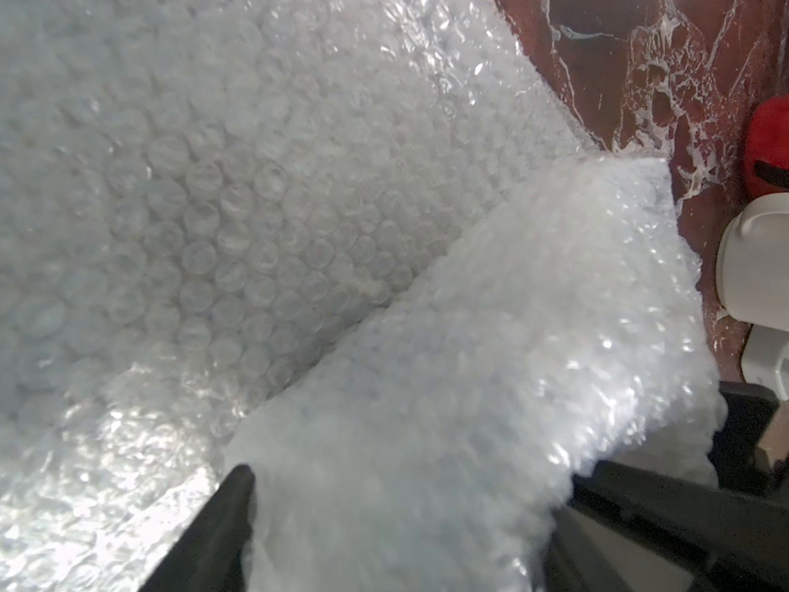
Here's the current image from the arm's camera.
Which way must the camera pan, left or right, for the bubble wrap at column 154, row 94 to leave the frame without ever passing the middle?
Right.
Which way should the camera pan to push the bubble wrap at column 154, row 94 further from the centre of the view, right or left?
Right.
